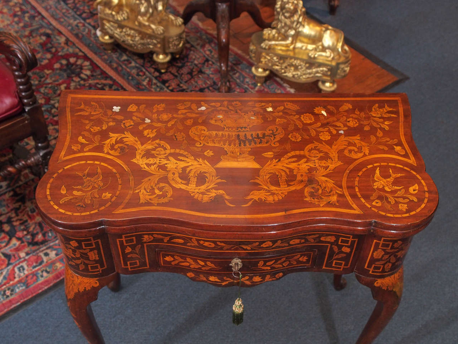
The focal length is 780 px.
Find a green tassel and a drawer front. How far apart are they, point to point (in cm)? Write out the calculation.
Green tassel: pixel (238, 307), depth ≈ 167.5 cm
Drawer front: pixel (227, 249), depth ≈ 157.8 cm
Difference across the image ≈ 13.7 cm
Depth difference = 167.5 - 157.8 = 9.7 cm
Distance = sqrt(difference across the image^2 + depth difference^2) = sqrt(13.7^2 + 9.7^2) = 16.8 cm
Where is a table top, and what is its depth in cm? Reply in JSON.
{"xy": [237, 162], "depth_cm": 164.3}
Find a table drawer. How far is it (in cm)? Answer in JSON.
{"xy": [225, 270], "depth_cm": 163.2}
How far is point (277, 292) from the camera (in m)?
2.02
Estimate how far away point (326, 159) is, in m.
1.65
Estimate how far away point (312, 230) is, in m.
1.54
